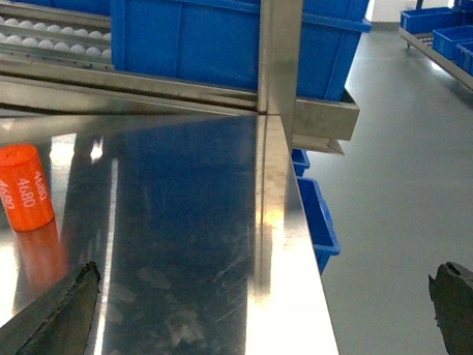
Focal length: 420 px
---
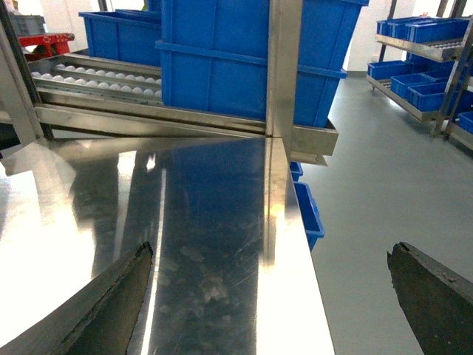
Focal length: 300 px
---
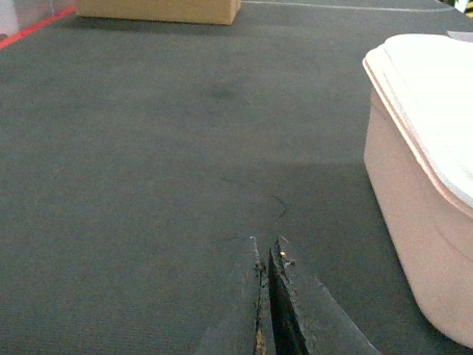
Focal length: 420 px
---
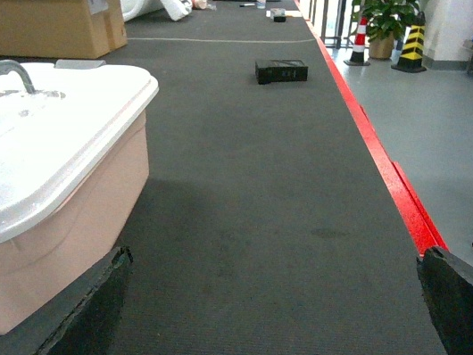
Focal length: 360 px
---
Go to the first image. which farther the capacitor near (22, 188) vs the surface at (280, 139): The surface at (280, 139)
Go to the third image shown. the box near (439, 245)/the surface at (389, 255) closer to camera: The box near (439, 245)
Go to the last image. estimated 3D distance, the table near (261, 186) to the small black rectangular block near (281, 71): 53 cm
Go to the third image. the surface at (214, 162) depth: 55 cm
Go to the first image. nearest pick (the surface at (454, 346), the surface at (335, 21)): The surface at (454, 346)
